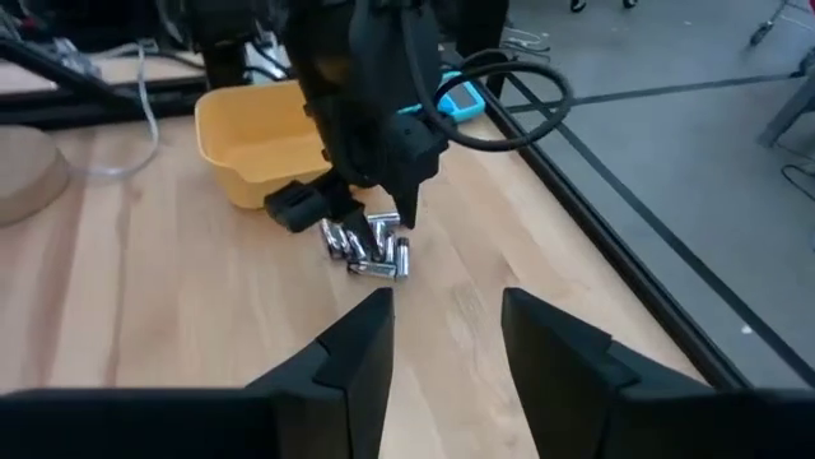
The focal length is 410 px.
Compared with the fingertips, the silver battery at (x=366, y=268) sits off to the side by 2 inches left.
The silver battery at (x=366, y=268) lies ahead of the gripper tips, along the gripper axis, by 11 inches.
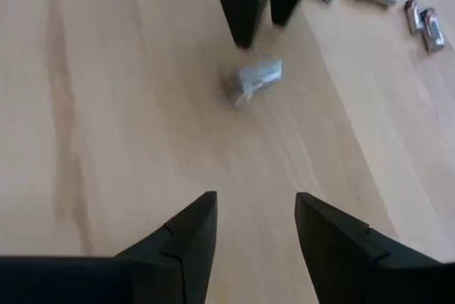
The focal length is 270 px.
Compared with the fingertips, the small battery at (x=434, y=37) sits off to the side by 8 inches right.
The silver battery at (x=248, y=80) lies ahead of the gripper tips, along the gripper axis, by 4 inches.
